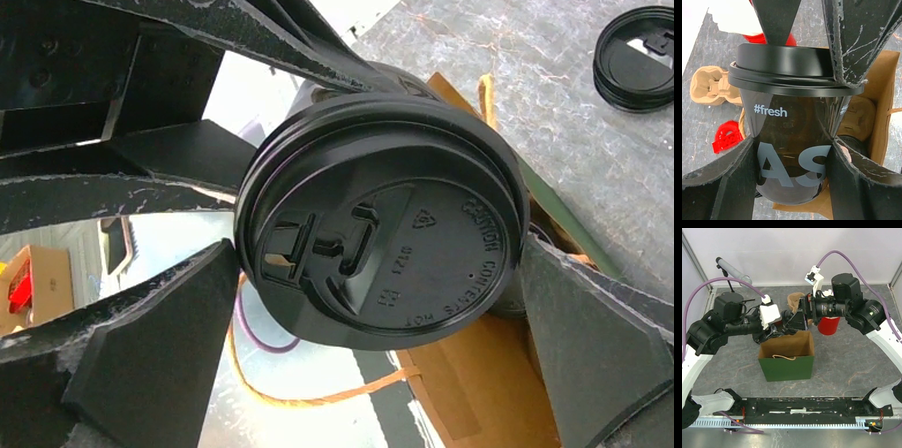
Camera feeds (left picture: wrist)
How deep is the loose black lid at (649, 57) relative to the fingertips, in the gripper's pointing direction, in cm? Around 31.1 centimeters to go.
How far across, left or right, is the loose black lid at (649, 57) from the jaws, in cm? Should be 25.0 centimeters to the right.
